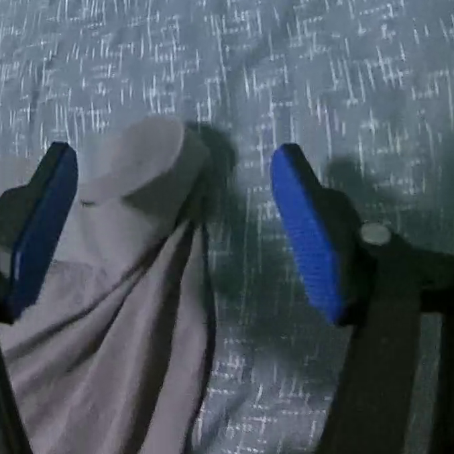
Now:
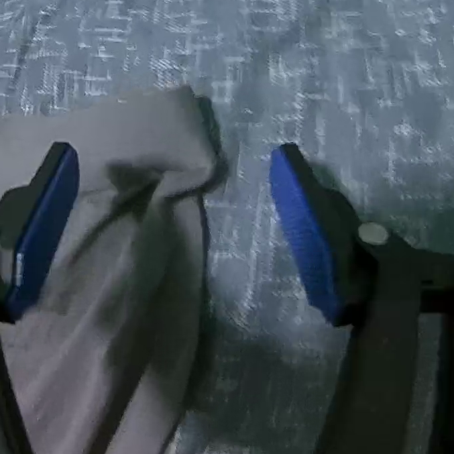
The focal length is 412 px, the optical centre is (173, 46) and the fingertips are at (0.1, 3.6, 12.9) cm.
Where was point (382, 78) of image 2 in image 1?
[347, 78]
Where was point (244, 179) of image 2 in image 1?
[232, 185]
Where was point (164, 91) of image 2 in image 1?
[156, 117]
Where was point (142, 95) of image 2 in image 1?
[139, 122]
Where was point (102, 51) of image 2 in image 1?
[101, 87]
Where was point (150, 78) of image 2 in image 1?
[144, 106]
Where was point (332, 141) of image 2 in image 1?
[306, 142]
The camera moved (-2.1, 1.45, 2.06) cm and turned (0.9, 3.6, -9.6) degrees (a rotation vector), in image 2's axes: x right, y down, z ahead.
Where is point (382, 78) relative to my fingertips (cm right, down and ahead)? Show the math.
Same point in image 1: (347, 78)
Lens distortion: too large to triangulate
Depth: about 14.0 cm
Right of the camera: about 7.8 cm
Down from the camera: about 1.2 cm
Offset = (right, down, depth) - fingertips = (7.8, 1.2, 14.0) - (0.1, 3.6, 12.9) = (7.7, -2.4, 1.1) cm
Is that point where the fingertips would close? no
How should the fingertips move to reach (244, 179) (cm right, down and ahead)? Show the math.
Same point in image 1: (232, 185)
Lens distortion: small
With the camera's turn undone = (232, 185) rotated by (-0.9, -3.6, 9.6) degrees = (182, 197)
Parallax in x = 182 - 244 = -62 px
Pixels from centre = 182 - 173 = 9 px
Depth = (focal length * move right - pixels from centre * move ahead) / parallax = (412 * (-2.1) - 9 * 2.06) / (-62) = (-865.2 - 18.54) / (-62) = -883.74 / (-62) = 14.3 cm
Right of the camera: about 2.6 cm
Down from the camera: about 4.8 cm
Offset = (right, down, depth) - fingertips = (2.6, 4.8, 14.3) - (0.1, 3.6, 12.9) = (2.5, 1.2, 1.4) cm
Is that point where the fingertips would close? maybe
